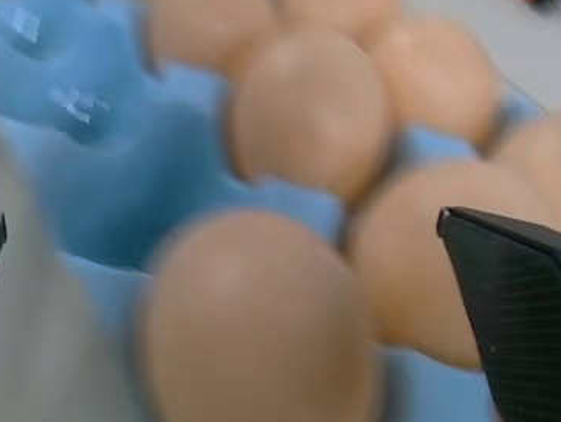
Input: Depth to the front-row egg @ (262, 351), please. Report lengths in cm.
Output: The depth is 10.7 centimetres.
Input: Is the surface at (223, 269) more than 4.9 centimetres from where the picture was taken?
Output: Yes.
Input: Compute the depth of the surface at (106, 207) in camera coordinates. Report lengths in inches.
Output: About 6.1 inches.
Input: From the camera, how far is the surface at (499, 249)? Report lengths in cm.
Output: 9.0 centimetres or so.
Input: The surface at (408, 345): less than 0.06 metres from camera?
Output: No.
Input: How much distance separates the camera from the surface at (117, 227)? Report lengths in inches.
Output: 6.1 inches, roughly.
